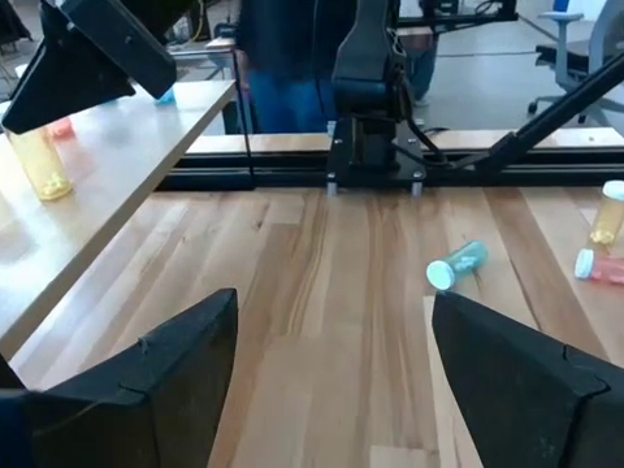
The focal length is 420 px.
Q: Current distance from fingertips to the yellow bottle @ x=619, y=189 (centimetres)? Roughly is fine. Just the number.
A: 39
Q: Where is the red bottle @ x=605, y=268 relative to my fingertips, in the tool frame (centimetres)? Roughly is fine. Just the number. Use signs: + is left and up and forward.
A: (-25, -10, 24)
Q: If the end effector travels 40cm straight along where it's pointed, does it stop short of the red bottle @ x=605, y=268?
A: nope
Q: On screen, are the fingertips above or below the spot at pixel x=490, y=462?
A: above
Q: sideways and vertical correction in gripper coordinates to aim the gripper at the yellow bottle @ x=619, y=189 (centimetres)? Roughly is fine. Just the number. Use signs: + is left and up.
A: (-28, -3)
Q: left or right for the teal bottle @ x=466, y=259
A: right
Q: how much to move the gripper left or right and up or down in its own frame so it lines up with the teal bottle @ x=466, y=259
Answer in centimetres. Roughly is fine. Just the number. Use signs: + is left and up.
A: (-14, -10)
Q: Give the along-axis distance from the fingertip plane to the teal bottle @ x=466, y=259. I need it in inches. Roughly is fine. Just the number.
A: 10
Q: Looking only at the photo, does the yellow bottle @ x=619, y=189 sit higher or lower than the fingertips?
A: higher
